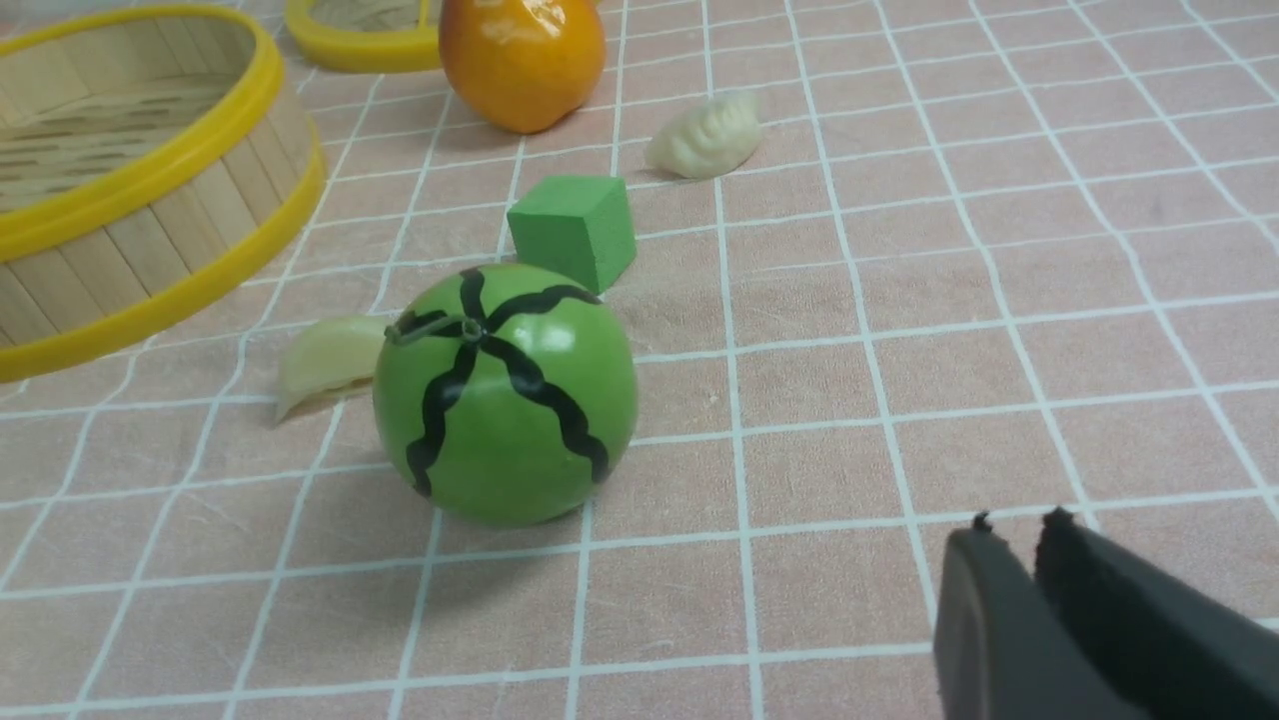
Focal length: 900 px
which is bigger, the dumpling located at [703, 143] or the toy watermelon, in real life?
The toy watermelon.
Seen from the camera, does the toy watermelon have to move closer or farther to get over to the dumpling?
Farther.
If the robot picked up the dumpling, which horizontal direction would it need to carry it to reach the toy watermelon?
Left.
